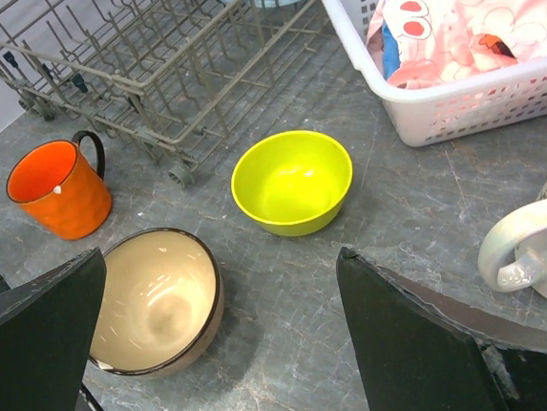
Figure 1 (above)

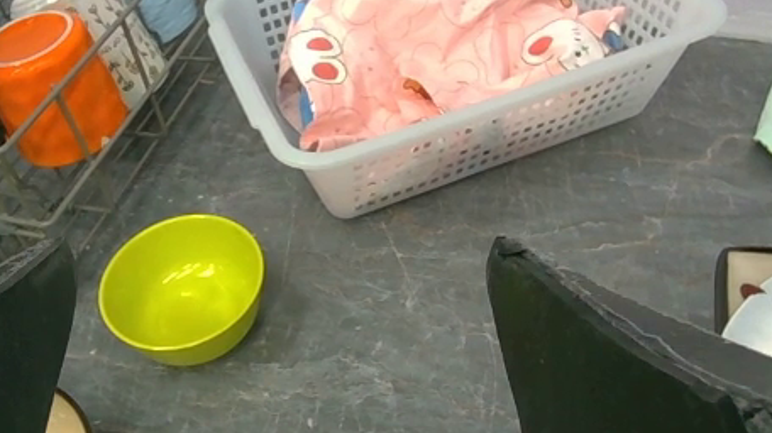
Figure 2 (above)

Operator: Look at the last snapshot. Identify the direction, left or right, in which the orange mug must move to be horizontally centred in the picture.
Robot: right
